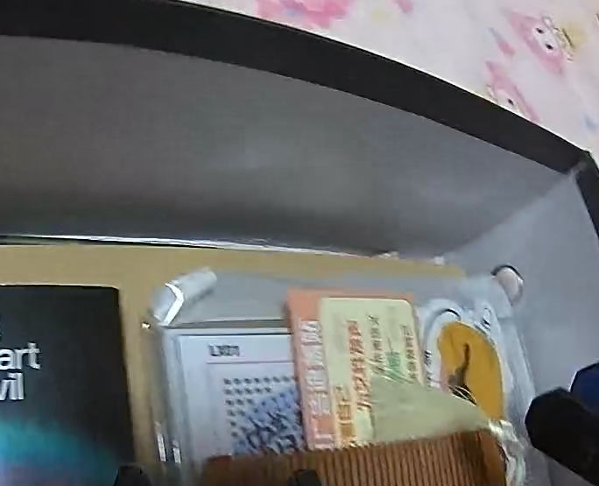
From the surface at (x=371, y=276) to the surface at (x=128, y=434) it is 11.8 cm.
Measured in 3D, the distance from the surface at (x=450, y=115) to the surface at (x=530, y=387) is 12.8 cm.
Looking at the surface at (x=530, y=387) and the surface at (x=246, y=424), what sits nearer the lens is the surface at (x=246, y=424).
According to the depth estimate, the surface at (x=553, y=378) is 22.3 cm from the camera.
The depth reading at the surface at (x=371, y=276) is 21.3 cm.
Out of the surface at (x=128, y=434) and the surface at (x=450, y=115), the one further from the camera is the surface at (x=450, y=115).
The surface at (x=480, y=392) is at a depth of 19.8 cm.
